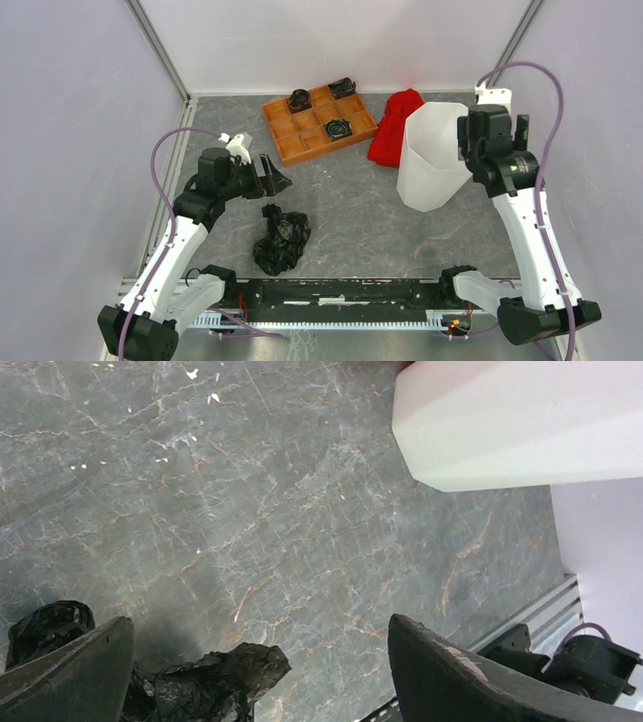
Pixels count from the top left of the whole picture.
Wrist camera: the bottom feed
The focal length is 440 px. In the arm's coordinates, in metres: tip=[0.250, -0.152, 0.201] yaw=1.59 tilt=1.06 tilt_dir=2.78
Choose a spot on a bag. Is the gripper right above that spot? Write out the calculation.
Bag: at (182, 719)
Spot straight below the gripper: (112, 609)
Error right in the image ≈ 0.011 m
Error up in the image ≈ -0.055 m
Image right, in the arm's axes = (cos(yaw), sin(yaw)) = (cos(1.59), sin(1.59)) = (-0.019, 1.000)
Image up, in the arm's axes = (-sin(yaw), cos(yaw)) = (-1.000, -0.019)
Move = error right · image right + error up · image up = 0.011 · (-0.019, 1.000) + (-0.055) · (-1.000, -0.019) = (0.055, 0.012) m
New position = tip + move = (0.250, -0.152) + (0.055, 0.012) = (0.305, -0.140) m
Length of the move = √(0.055² + 0.012²) = 0.056 m
Lined up (within 0.02 m)? 0.056 ≥ 0.02, so no
